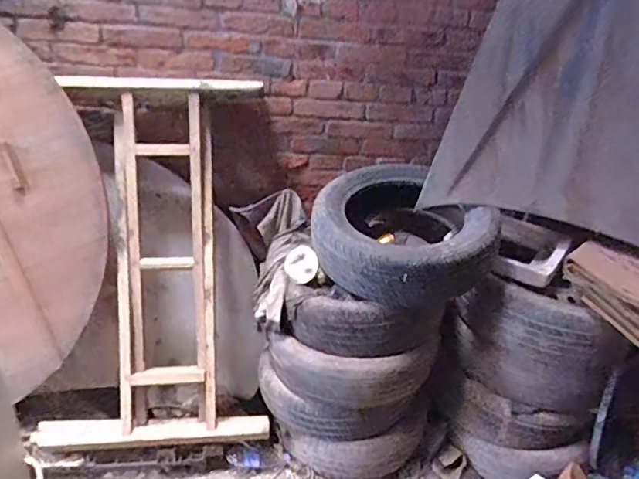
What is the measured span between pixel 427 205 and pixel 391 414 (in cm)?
69.5

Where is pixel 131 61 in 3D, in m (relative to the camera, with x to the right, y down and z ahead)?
(-0.494, -0.468, 1.355)

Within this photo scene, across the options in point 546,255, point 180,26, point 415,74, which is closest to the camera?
point 180,26

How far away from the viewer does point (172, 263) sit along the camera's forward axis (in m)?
1.504

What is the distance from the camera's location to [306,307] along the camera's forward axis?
1516mm

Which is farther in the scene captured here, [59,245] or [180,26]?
[59,245]

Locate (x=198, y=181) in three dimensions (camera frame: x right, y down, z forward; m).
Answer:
(-0.348, -0.166, 1.489)

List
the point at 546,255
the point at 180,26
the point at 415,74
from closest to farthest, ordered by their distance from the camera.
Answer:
the point at 180,26 < the point at 415,74 < the point at 546,255

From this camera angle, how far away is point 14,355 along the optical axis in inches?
59.35

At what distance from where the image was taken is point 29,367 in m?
1.530

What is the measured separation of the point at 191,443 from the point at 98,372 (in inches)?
15.35

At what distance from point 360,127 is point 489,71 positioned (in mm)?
448

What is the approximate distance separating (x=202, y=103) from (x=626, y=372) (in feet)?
4.442

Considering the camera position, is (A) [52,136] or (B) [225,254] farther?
(B) [225,254]

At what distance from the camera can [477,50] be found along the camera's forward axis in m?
1.314

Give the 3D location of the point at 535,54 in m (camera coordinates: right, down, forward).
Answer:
(0.485, -0.415, 1.155)

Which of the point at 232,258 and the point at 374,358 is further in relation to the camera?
the point at 232,258

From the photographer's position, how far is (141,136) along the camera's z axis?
144.3 cm

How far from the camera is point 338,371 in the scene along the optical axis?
1.557 m

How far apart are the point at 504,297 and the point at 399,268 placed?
1.240 ft

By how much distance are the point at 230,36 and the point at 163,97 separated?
0.242 m

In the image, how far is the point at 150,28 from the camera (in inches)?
51.47

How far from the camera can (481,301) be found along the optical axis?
5.037ft
